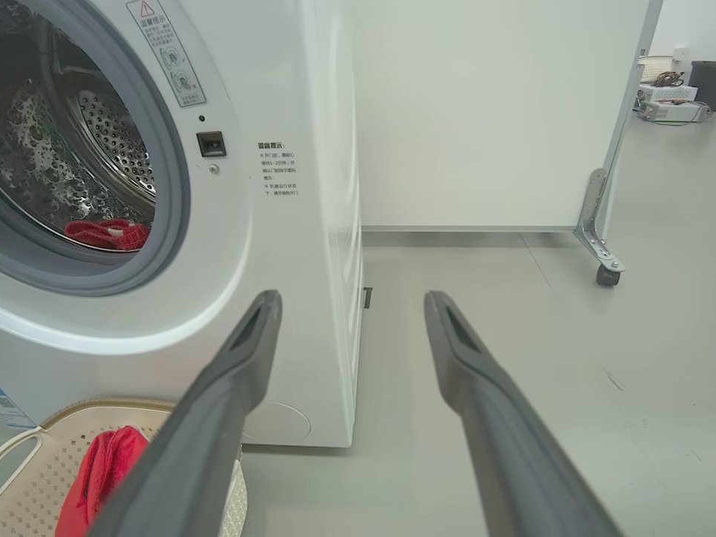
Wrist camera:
How much distance separates the camera from the caster located at (608, 274)? Round it. Reply in plain English.
The camera is 33in from the caster located at (608, 274).
Camera distance of the spot at pixel (698, 353)? Round it. Reply in plain English.
Around 27in.
Figure out whether the spot at pixel (572, 154) or the spot at pixel (692, 101) is nearer the camera. Reply in plain English.
That would be the spot at pixel (572, 154).
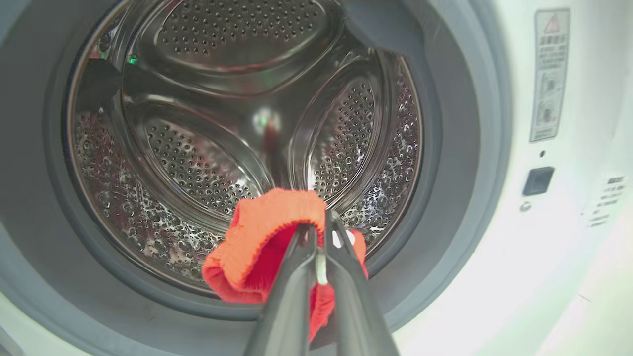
How much distance separates the camera from the spot at pixel (208, 301)? Round it. Reply in plain English.
The camera is 9in from the spot at pixel (208, 301).
Camera distance of the spot at pixel (77, 242)? Round it. Reply in plain English.
Around 6in.
Figure out whether the spot at pixel (560, 185) or the spot at pixel (441, 36) is nearer the camera. Reply in plain English.
That would be the spot at pixel (441, 36).
